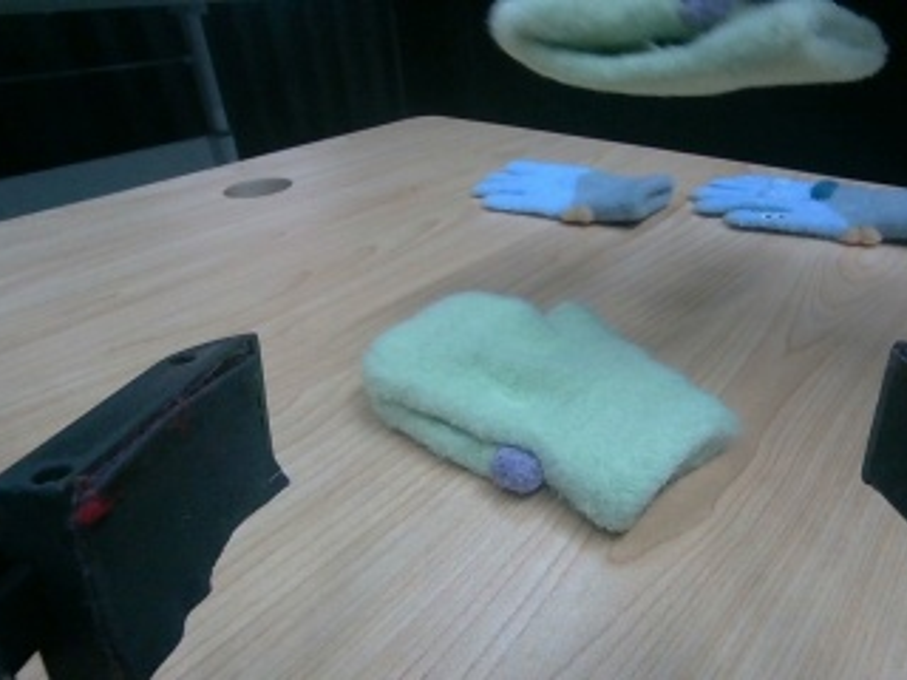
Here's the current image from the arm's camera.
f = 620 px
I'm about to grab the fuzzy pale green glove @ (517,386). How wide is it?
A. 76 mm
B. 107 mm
B.
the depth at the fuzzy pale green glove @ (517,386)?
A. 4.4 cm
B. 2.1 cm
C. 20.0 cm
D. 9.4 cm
C.
